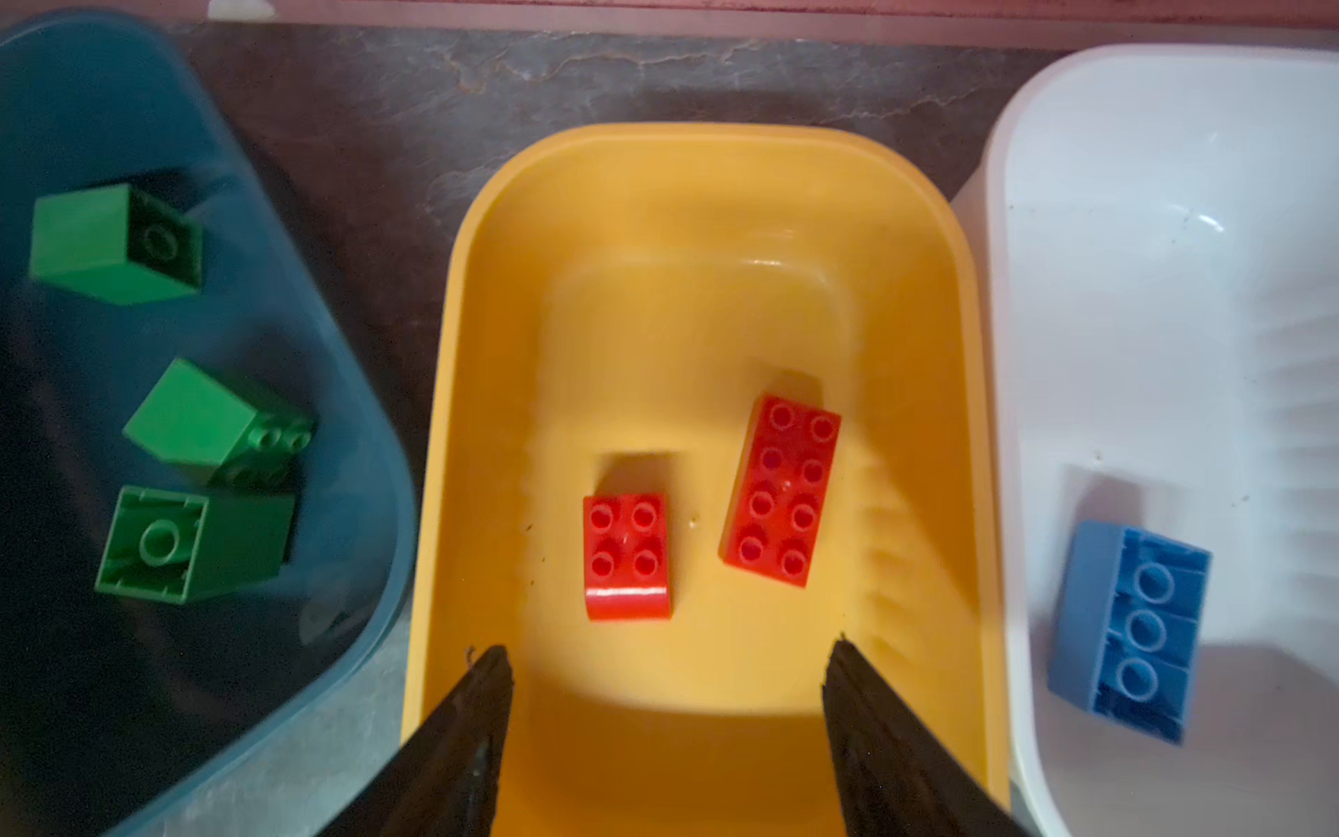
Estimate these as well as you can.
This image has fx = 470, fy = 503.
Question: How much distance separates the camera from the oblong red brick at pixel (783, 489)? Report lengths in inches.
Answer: 7 inches

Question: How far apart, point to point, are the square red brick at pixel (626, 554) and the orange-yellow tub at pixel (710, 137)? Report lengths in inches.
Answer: 5 inches

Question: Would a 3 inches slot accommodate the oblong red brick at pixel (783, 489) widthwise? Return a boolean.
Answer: true

